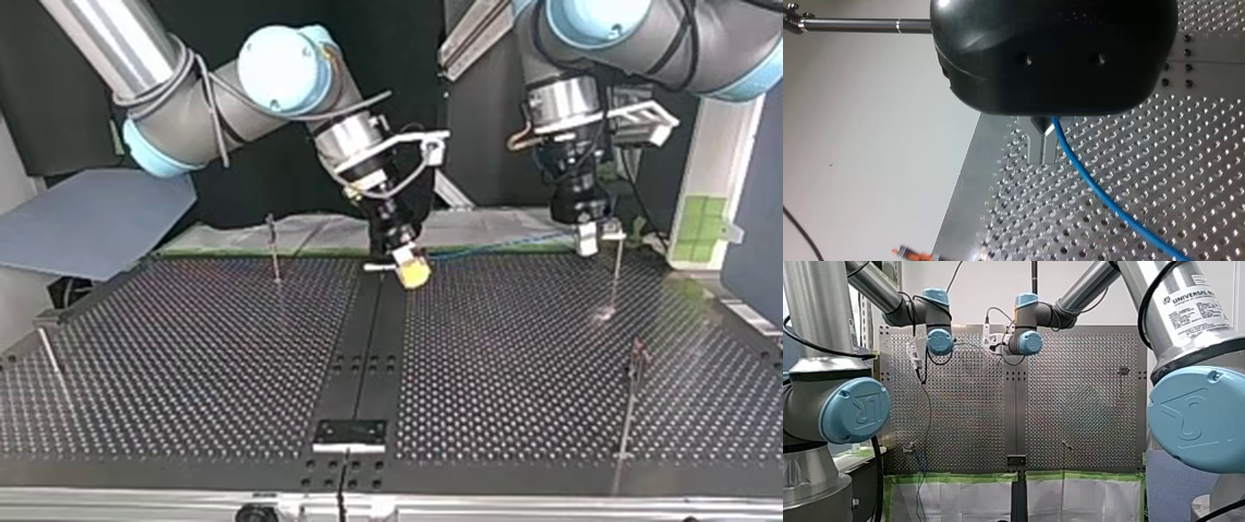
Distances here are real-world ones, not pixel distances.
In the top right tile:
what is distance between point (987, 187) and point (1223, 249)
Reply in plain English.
Point (1223, 249) lies at a distance from point (987, 187) of about 269 mm.
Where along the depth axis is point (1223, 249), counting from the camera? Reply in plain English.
The z-distance from the camera to point (1223, 249) is 339 mm.
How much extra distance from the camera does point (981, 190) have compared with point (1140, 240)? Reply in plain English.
Relative to the camera, point (981, 190) is deeper than point (1140, 240) by 66 mm.
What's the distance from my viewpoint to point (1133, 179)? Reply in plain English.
In this image, the depth of point (1133, 179) is roughly 398 mm.
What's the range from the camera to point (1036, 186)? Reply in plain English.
Point (1036, 186) sits 415 mm from the camera.
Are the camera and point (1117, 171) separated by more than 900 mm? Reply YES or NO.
NO
